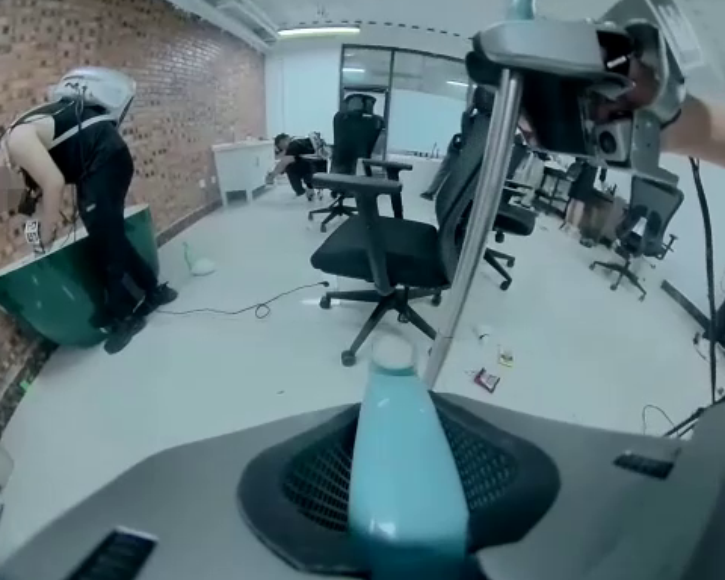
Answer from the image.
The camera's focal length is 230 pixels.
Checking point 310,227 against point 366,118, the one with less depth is point 366,118.
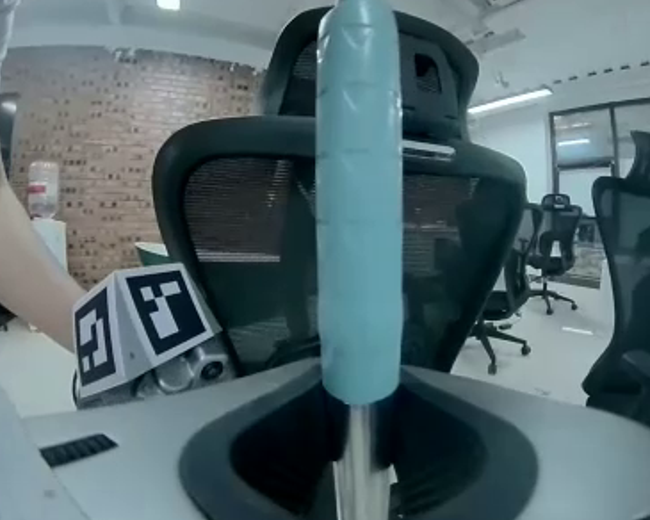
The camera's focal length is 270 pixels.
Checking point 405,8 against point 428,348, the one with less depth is point 428,348.
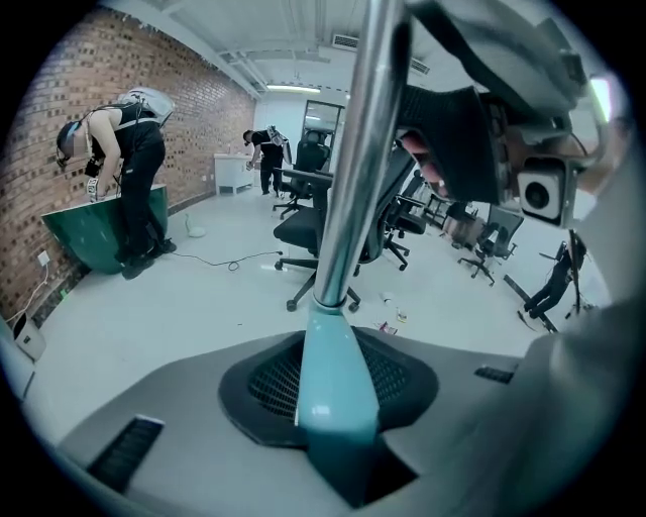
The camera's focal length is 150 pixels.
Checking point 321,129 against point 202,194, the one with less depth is point 202,194.
